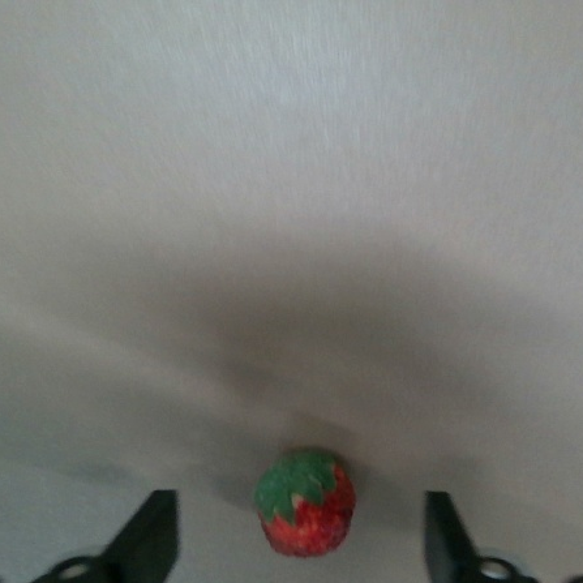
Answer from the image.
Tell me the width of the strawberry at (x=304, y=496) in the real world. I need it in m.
0.030
